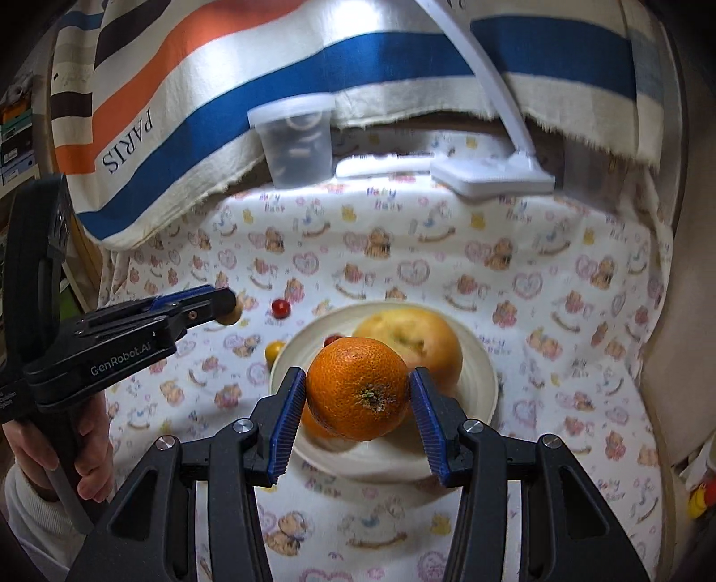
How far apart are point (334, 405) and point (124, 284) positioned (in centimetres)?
63.8

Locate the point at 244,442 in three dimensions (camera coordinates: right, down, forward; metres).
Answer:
(-0.033, 0.041, 0.067)

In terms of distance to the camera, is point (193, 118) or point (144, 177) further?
point (144, 177)

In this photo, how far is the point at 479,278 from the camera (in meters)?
0.28

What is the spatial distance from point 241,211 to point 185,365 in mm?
204

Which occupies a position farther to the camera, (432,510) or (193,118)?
(193,118)

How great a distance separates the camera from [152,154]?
0.841 ft

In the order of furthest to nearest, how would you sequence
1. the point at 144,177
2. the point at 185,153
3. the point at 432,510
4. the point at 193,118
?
the point at 144,177 → the point at 185,153 → the point at 193,118 → the point at 432,510

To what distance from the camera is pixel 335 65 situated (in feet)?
0.73

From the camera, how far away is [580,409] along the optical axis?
20.1 cm

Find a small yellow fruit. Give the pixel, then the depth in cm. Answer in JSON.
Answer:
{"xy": [274, 350], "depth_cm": 26.0}

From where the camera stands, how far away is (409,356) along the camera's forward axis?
170 mm

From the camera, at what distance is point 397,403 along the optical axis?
10.7cm

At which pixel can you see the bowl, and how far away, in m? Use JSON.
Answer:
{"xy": [479, 372], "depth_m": 0.222}

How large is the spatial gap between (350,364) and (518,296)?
0.25 m

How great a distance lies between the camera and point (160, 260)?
41.4 cm

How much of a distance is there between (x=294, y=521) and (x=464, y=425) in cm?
16.1

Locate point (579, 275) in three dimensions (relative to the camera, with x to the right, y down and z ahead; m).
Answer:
(0.242, -0.029, 0.227)

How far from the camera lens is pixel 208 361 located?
0.28 metres
